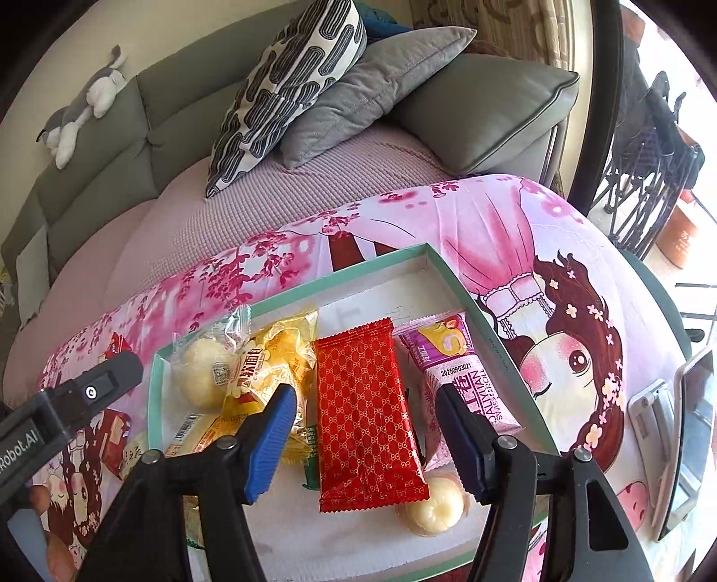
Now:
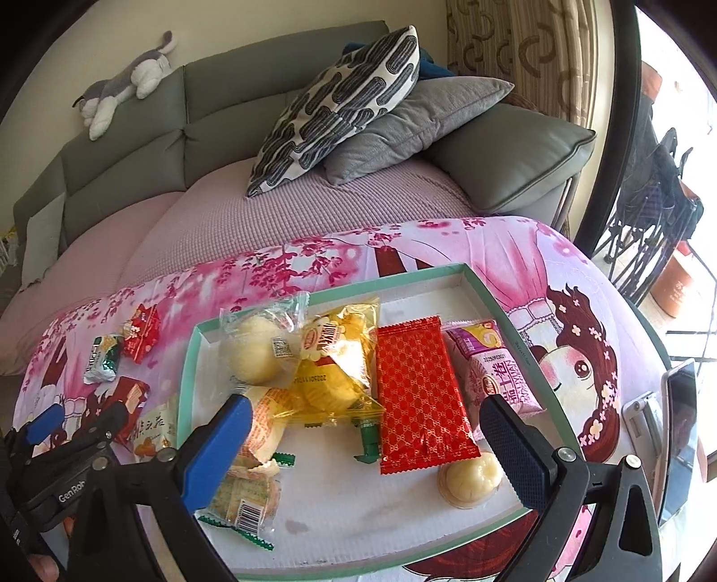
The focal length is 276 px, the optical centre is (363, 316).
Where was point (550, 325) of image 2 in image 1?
[538, 308]
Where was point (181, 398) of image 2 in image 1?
[149, 428]
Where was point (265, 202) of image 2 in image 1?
[223, 200]
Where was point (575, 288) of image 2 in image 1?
[569, 255]
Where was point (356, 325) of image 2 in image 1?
[287, 344]
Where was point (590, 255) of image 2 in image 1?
[588, 208]
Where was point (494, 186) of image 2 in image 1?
[467, 144]
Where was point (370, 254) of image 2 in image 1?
[323, 243]
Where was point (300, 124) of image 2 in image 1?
[244, 113]
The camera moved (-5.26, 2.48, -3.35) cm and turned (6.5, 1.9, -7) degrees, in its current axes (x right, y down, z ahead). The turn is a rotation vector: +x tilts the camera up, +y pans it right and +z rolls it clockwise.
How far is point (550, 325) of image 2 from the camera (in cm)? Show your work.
Match in image 1: (538, 308)
Lens distortion: too large to triangulate
Estimated depth ≈ 24.2 cm
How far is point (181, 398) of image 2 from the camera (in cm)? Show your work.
Match in image 1: (149, 428)
Lens distortion: too large to triangulate
Estimated depth ≈ 19.1 cm
